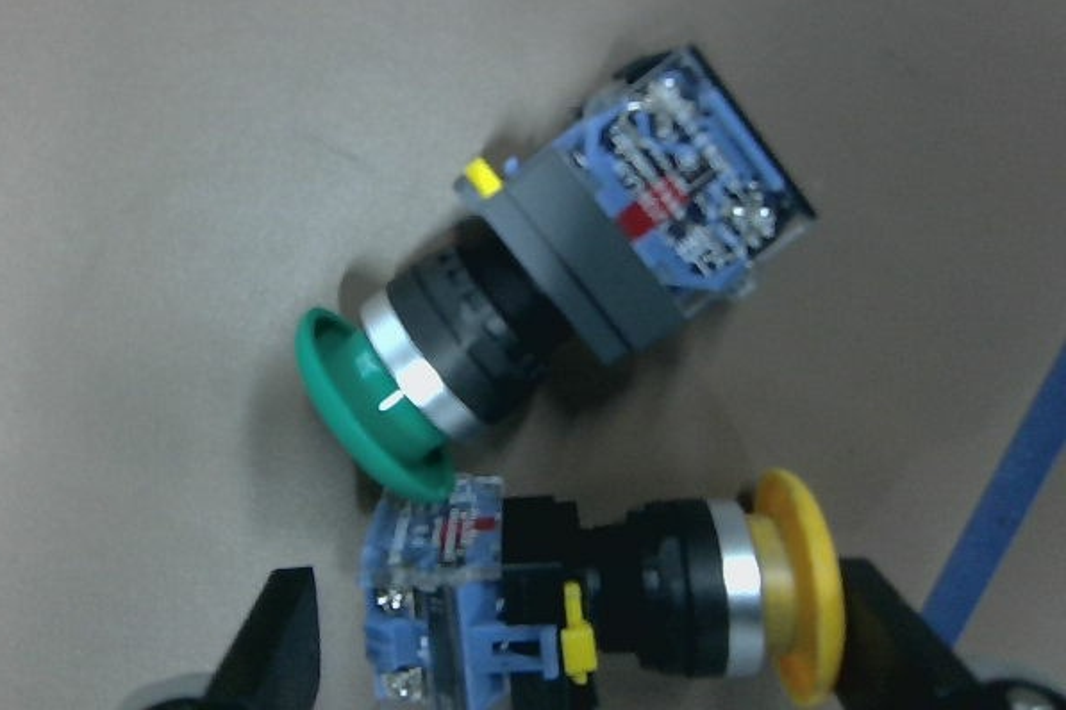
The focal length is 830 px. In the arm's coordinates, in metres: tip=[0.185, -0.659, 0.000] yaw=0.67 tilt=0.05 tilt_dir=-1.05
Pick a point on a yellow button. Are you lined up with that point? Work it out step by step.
Yellow button: pixel (620, 603)
Where the gripper would land: (563, 581)
Offset right in the image ≈ 0.007 m
Offset up in the image ≈ 0.011 m (measured in the arm's xy plane; from this camera angle, the point appears below the landing spot)
Image right, in the arm's axes = (cos(yaw), sin(yaw)) = (cos(0.67), sin(0.67)) = (0.784, 0.621)
Image up, in the arm's axes = (-sin(yaw), cos(yaw)) = (-0.621, 0.784)
Move = offset right × image right + offset up × image up = 0.007 × (0.784, 0.621) + 0.011 × (-0.621, 0.784) = (-0.001, 0.013) m
Target = tip + move = (0.185, -0.659) + (-0.001, 0.013) = (0.184, -0.646) m
Length of the move = √((-0.001)² + 0.013²) = 0.013 m
Lined up (within 0.02 m)? 0.013 < 0.02, so yes
